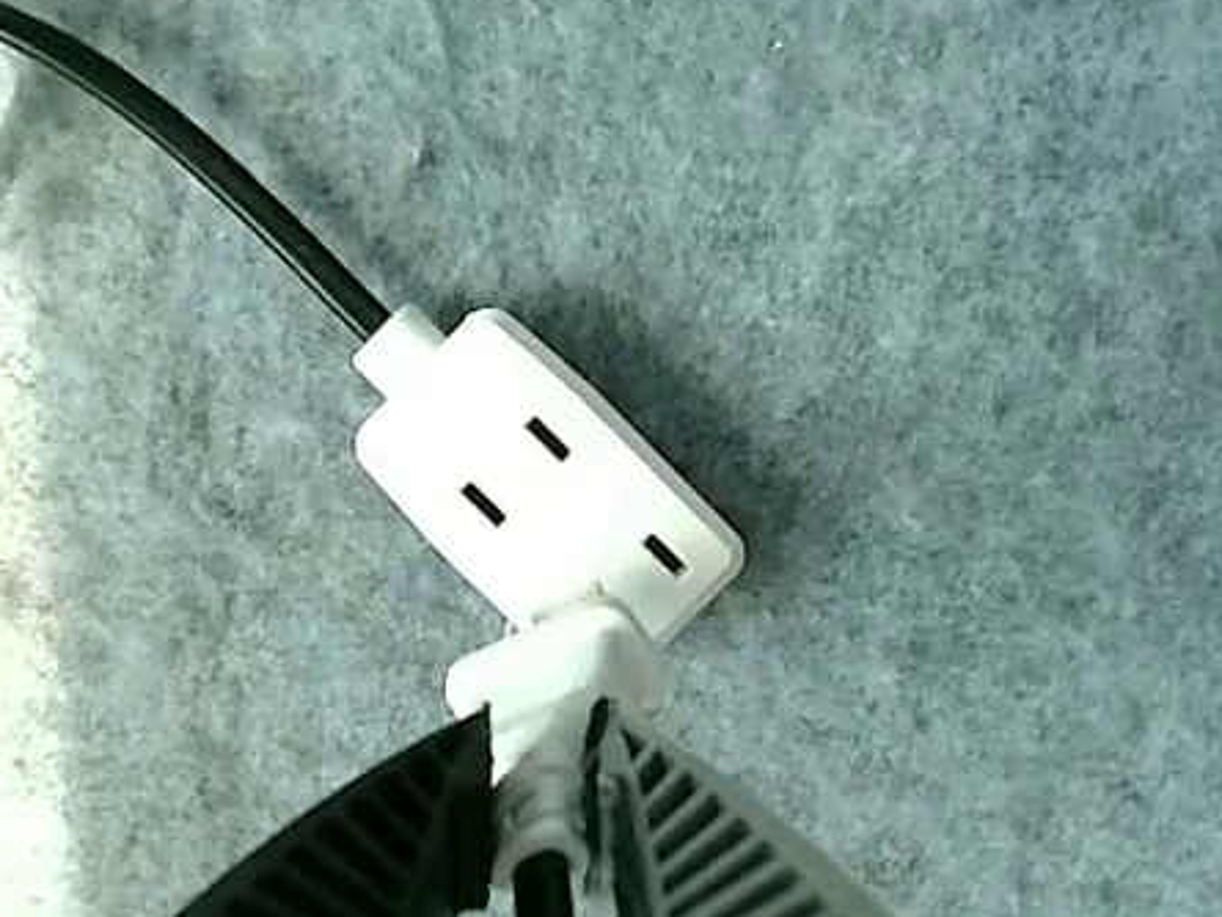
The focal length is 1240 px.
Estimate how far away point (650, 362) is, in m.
0.175
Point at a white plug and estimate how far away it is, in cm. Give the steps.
Location: (499, 452)
Edges: (377, 332), (675, 630)
Size in pixels = √((675 − 377)² + (630 − 332)²) = 421 px
Real size ≈ 5.6 cm
Distance = focal length × real size / size in pixels = 1240 × 5.6 / 421 = 16.5 cm
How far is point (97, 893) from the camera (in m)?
0.223
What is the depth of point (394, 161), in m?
0.169
